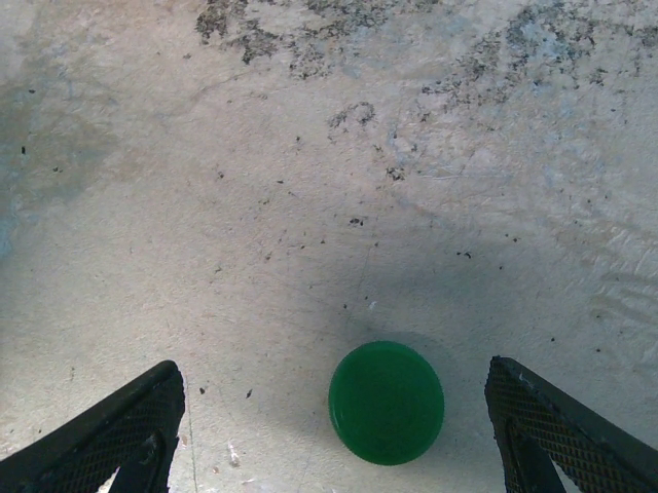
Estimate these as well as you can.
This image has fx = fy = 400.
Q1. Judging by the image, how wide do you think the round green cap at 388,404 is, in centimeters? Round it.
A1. 4

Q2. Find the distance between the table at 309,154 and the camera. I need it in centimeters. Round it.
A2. 17

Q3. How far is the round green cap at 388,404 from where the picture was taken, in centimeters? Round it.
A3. 13

